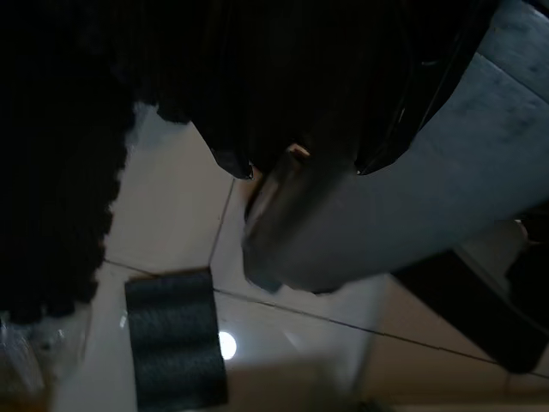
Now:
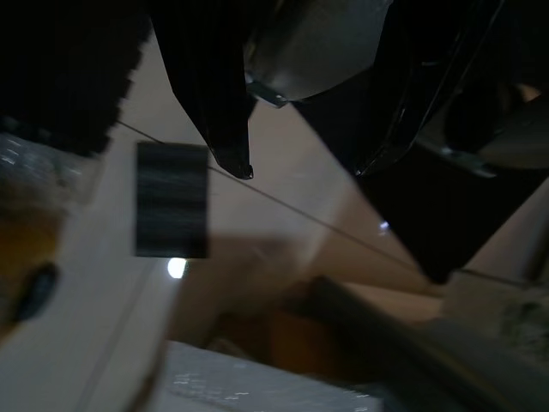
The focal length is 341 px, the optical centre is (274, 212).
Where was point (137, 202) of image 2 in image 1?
[135, 351]
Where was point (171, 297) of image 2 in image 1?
out of view
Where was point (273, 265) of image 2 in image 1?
[310, 393]
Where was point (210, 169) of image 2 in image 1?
[216, 292]
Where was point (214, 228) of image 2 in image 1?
[231, 362]
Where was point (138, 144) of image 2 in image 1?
[125, 284]
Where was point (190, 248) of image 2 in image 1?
[204, 394]
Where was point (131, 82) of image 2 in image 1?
[112, 216]
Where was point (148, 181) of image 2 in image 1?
[142, 324]
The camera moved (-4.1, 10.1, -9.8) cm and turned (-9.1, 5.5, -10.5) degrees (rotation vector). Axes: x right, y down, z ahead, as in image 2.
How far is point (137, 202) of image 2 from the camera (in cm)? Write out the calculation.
Same point in image 1: (135, 351)
Lens distortion: small
Without the rotation = (135, 351) rotated by (9.1, -5.5, 10.5) degrees = (84, 266)
Disparity in y = 266 - 202 = 64 px
Pixels from centre = 266 - 212 = 54 px
Depth = (focal length * move down - pixels from centre * move ahead) / disparity = (341 * 10.1 - 54 * (-9.8)) / 64 = (3444.1 - (-529.2)) / 64 = 3973.3 / 64 = 62.1 cm
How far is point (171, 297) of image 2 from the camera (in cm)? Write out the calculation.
Same point in image 1: out of view, so can't triangulate
Depth: about 65.7 cm
